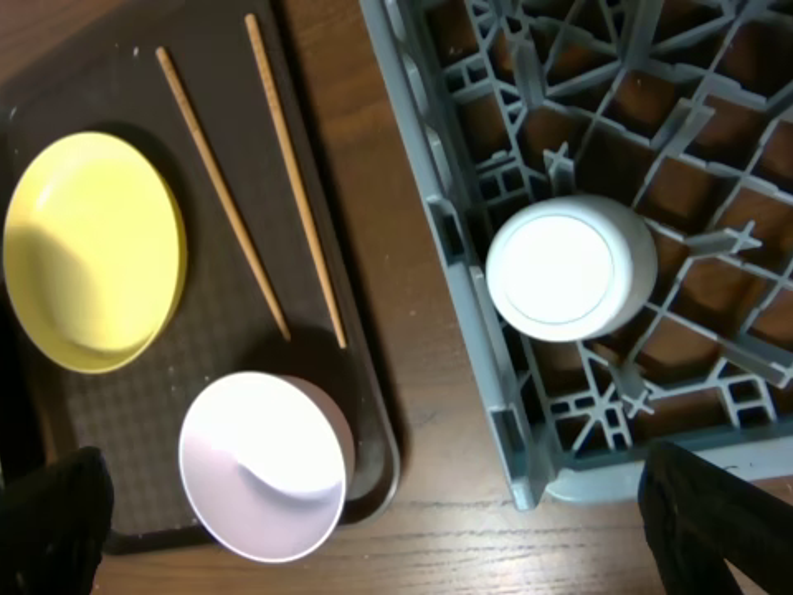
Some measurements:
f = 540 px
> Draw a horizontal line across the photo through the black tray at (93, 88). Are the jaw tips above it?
No
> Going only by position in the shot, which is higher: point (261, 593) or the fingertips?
The fingertips
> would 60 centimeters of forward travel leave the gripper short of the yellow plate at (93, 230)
No
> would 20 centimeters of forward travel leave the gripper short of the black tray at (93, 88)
Yes
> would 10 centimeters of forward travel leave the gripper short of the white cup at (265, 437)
Yes
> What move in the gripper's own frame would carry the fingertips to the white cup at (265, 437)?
Left: 3 inches; down: 7 inches; forward: 9 inches
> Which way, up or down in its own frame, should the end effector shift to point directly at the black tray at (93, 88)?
Up
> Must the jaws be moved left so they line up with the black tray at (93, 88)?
Yes
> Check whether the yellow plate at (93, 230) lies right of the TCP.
No
